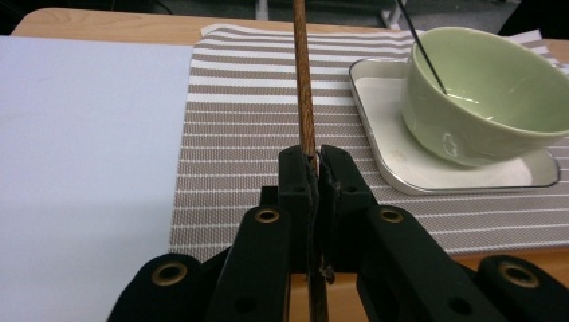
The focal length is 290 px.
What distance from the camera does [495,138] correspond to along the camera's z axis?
7.09 inches

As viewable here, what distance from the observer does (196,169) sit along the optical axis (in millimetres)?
206

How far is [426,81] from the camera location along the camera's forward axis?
0.190m

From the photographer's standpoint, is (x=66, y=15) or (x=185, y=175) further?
(x=66, y=15)

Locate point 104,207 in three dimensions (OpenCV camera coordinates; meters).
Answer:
(-0.113, 0.029, 0.181)

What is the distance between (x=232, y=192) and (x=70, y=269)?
99 millimetres

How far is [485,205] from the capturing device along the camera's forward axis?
21.7 centimetres

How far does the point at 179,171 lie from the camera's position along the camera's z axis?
20.4 cm

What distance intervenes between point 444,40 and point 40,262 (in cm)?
32.0

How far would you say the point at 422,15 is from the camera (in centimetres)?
176.3

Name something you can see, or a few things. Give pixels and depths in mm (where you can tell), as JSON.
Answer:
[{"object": "wooden stick", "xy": [303, 86]}, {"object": "white dish", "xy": [463, 175], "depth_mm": 231}]

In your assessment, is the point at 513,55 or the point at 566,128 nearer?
the point at 566,128

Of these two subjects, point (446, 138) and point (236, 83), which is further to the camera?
point (236, 83)

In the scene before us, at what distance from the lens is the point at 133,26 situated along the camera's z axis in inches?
13.13

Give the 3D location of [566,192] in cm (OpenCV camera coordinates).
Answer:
(23.0, 2.5, 23.6)

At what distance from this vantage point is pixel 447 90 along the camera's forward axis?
0.263 m

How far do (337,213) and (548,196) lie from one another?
0.249 m

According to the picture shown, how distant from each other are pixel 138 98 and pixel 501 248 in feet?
0.959
